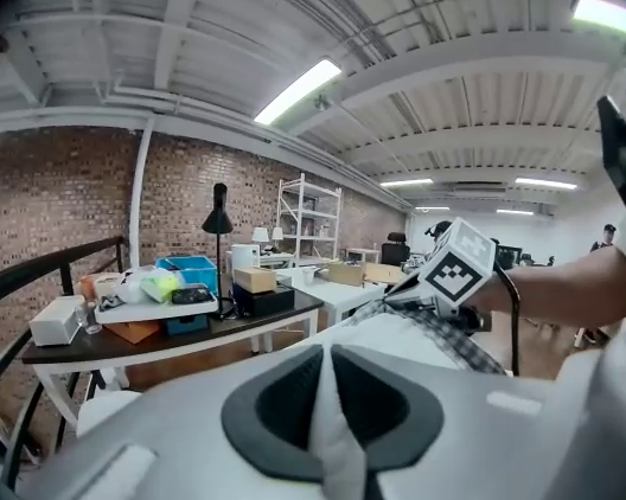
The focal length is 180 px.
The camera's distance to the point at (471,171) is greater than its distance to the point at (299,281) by 1.9 metres.
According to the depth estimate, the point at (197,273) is 0.7 metres from the camera.
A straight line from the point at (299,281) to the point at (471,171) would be 4.6 metres long.
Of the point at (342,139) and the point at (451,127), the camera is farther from the point at (342,139).
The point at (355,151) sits 3.5 metres from the camera.
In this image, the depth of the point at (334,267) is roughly 1.2 metres.
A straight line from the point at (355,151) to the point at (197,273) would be 3.8 metres long.
